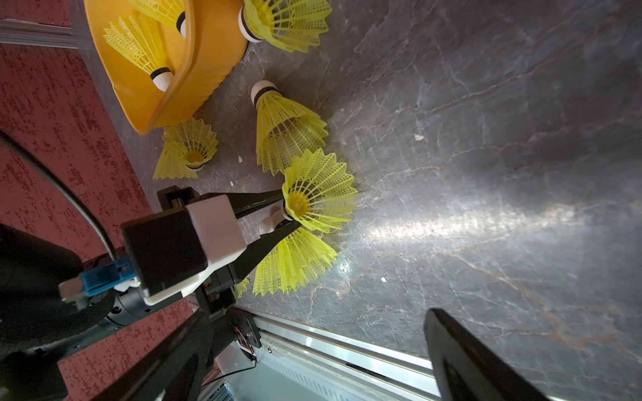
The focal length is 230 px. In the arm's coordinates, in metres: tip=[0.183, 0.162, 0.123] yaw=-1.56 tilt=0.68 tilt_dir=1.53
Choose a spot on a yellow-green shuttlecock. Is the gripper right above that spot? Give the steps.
Yellow-green shuttlecock: pixel (291, 128)
Spot straight below the gripper: (410, 215)
Error right in the picture: about -0.104 m
Error up in the picture: about 0.053 m
Picture right, in the arm's axes = (cos(yaw), sin(yaw)) = (cos(-1.56), sin(-1.56)) = (0.011, -1.000)
Picture up, in the arm's axes = (-sin(yaw), cos(yaw)) = (1.000, 0.011)
Move = error right * picture right + error up * picture up = -0.104 * (0.011, -1.000) + 0.053 * (1.000, 0.011) = (0.052, 0.105) m
New position = tip + move = (0.183, 0.162) + (0.052, 0.105) = (0.235, 0.267) m
Length of the move = sqrt(0.052^2 + 0.105^2) = 0.117 m
Lined up (within 0.02 m)? 0.117 >= 0.02, so no
